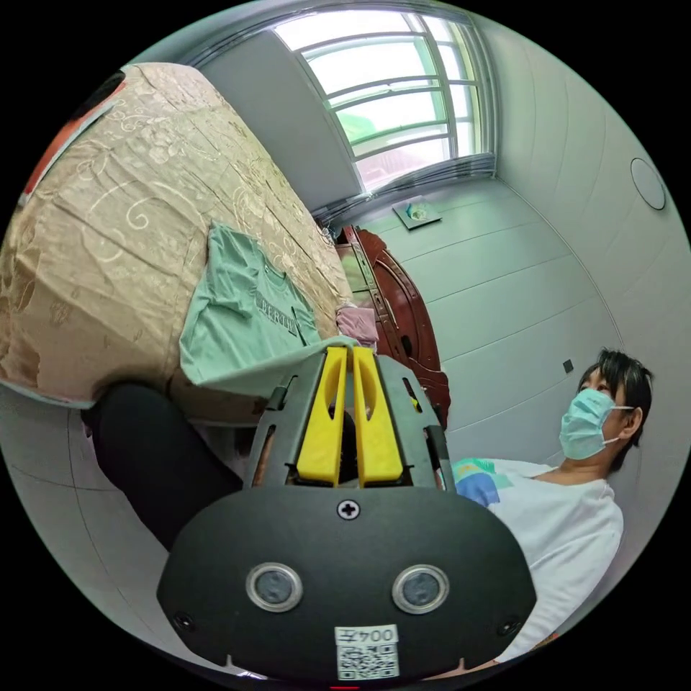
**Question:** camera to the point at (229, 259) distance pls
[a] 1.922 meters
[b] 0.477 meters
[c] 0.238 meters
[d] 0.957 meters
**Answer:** b

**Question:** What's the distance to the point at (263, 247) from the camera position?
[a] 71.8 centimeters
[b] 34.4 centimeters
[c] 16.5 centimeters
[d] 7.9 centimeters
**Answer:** a

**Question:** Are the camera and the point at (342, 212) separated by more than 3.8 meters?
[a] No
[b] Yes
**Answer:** a

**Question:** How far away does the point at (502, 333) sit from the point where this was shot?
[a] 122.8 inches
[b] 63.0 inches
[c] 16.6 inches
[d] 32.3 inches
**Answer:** b

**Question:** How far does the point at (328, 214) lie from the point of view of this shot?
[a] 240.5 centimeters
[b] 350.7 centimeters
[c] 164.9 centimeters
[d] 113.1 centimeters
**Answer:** a

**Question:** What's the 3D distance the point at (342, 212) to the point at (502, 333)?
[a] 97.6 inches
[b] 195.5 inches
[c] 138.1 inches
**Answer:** a

